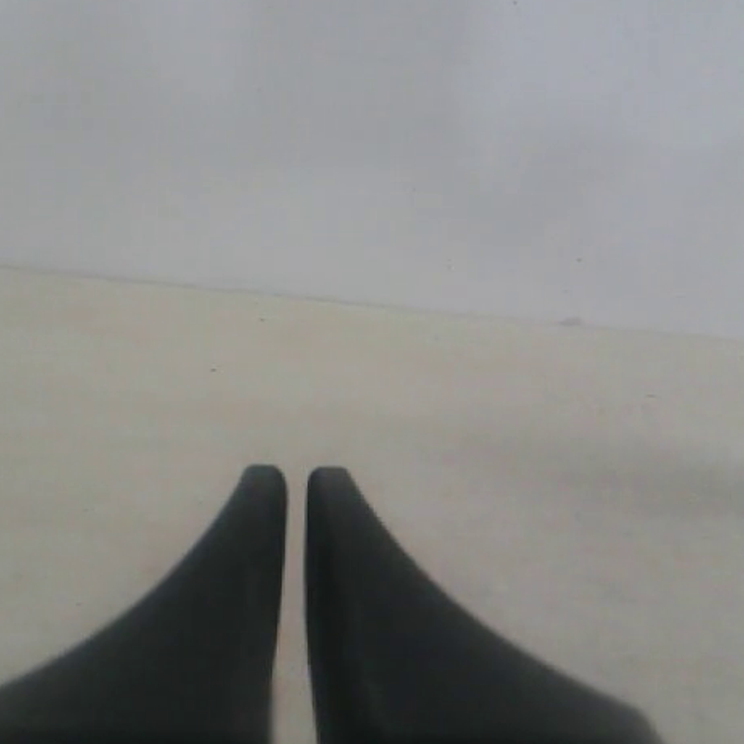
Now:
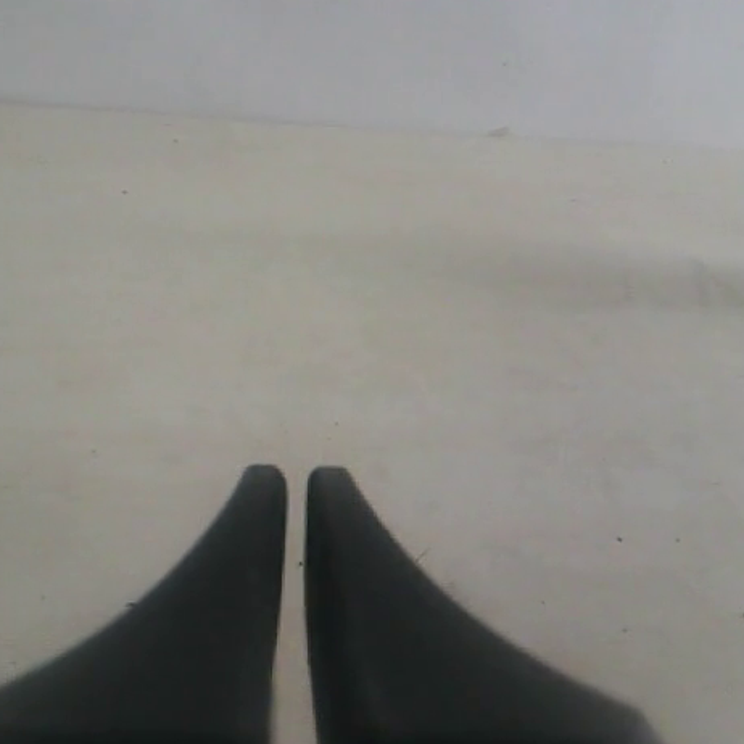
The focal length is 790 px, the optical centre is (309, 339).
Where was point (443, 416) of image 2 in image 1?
[529, 626]
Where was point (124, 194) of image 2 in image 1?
[220, 372]
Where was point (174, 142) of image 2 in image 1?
[267, 323]
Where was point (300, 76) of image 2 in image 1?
[387, 266]
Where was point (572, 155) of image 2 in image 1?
[653, 350]
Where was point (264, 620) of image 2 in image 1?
on the gripper
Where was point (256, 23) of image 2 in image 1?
[350, 219]
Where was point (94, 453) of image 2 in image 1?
hidden
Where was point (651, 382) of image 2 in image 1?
out of view
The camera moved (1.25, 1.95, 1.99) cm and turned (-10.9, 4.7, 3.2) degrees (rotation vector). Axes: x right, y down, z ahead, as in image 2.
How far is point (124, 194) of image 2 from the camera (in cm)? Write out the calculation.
Same point in image 1: (220, 372)
Lens distortion: small
With the camera's turn undone = (220, 372) rotated by (10.9, -4.7, -3.2) degrees = (150, 227)
Disparity in y = 227 - 194 = 33 px
Pixels from centre = 227 - 339 = -112 px
Depth = (focal length * move down - pixels from centre * move ahead) / disparity = (790 * 1.95 - (-112) * 1.99) / 33 = (1540.5 - (-222.88)) / 33 = 1763.38 / 33 = 53.4 cm
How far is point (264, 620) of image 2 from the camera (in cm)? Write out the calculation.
Same point in image 1: it moves with the camera, so can't triangulate
Depth ~ 7.5 cm
